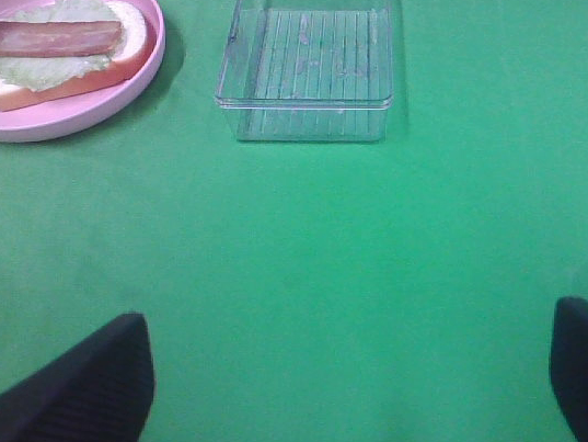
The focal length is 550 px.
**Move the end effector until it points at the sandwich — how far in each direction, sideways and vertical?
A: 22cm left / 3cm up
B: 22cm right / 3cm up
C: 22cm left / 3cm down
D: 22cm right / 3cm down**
A

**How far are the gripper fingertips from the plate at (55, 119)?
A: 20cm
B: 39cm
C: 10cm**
B

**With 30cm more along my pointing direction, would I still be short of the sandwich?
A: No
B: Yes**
B

